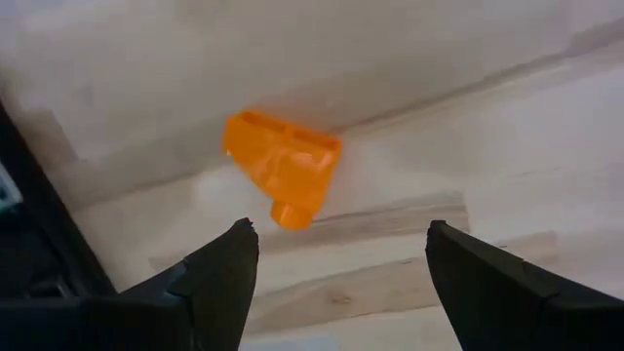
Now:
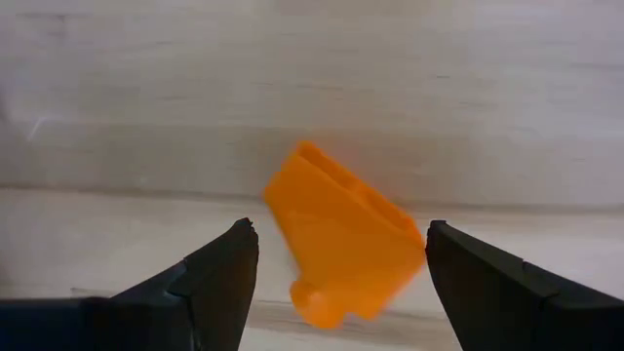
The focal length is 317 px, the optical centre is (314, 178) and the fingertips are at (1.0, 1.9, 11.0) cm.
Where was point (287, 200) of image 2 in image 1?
[244, 154]
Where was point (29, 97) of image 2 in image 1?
[86, 140]
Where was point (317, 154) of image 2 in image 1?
[254, 117]
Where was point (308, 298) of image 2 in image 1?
[283, 212]
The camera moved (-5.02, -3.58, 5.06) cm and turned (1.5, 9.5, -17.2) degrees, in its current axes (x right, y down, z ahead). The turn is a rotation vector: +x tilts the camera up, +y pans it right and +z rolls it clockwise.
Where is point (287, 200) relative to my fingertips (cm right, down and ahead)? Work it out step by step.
Match in image 1: (244, 154)
Lens distortion: small
With the camera's turn undone = (244, 154) rotated by (-1.5, -9.5, 17.2) degrees = (197, 133)
Disparity in x = 197 - 287 = -90 px
Pixels from centre = 197 - 314 = -117 px
Depth = (focal length * move right - pixels from centre * move ahead) / disparity = (317 * (-5.02) - (-117) * 5.06) / (-90) = (-1591.34 - (-592.02)) / (-90) = -999.32 / (-90) = 11.1 cm
Right of the camera = (x - centre x) * depth / focal length = (287 - 314) * 11.1 / 317 = -0.9 cm
Down from the camera = (y - centre y) * depth / focal length = (200 - 178) * 11.1 / 317 = 0.8 cm
From the fingertips = (right, down, depth) - fingertips = (-0.9, 0.8, 11.1) - (1.0, 1.9, 11.0) = (-1.9, -1.1, 0.1) cm
Is that point where the fingertips would close? maybe
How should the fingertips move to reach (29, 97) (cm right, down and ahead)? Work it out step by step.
Match in image 1: (86, 140)
Lens distortion: small
With the camera's turn undone = (86, 140) rotated by (-1.5, -9.5, 17.2) degrees = (22, 60)
Disparity in y = 60 - 97 = -37 px
Pixels from centre = 60 - 178 = -118 px
Depth = (focal length * move down - pixels from centre * move ahead) / disparity = (317 * (-3.58) - (-118) * 5.06) / (-37) = (-1134.86 - (-597.08)) / (-37) = -537.78 / (-37) = 14.5 cm
Right of the camera ~ -13.2 cm
Down from the camera ~ -3.8 cm
From the fingertips = (right, down, depth) - fingertips = (-13.2, -3.8, 14.5) - (1.0, 1.9, 11.0) = (-14.2, -5.7, 3.5) cm
Is that point where the fingertips would close? no
